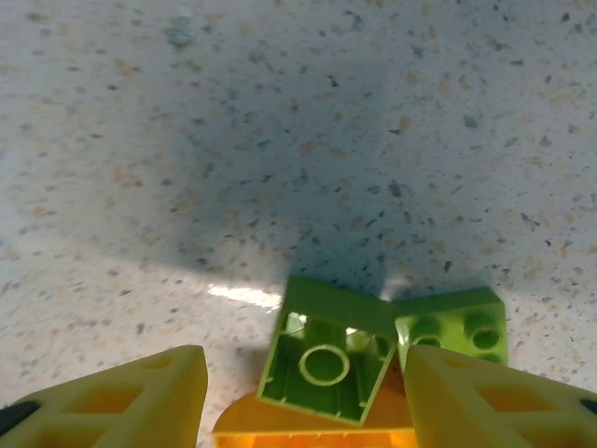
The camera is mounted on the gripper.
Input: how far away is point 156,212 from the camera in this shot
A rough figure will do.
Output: Around 11 centimeters
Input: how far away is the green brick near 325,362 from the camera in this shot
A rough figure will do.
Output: Around 10 centimeters
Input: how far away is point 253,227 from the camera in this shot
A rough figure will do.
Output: Around 11 centimeters
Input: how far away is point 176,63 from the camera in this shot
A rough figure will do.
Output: Around 10 centimeters
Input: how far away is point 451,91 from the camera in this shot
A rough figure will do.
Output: Around 10 centimeters
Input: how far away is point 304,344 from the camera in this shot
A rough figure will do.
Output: Around 10 centimeters
